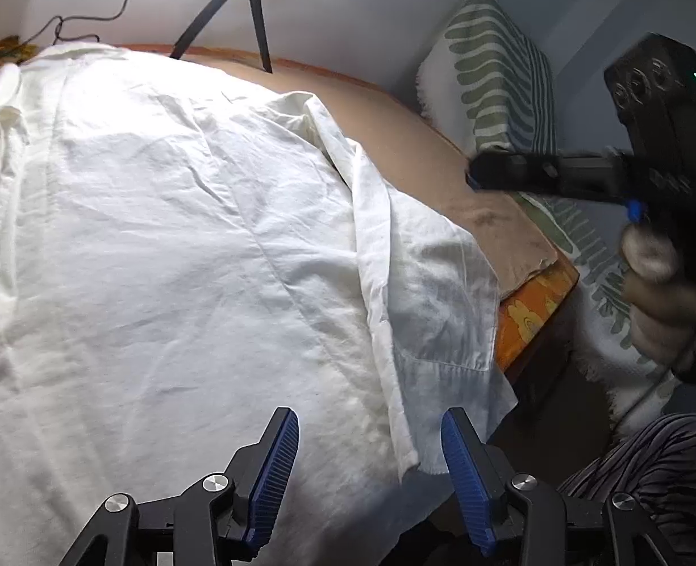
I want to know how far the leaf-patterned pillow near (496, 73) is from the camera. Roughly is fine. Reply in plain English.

Around 63 centimetres.

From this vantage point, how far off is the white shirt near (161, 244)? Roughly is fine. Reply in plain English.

Looks like 15 centimetres.

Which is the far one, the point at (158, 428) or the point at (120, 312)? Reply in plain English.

The point at (120, 312) is farther.

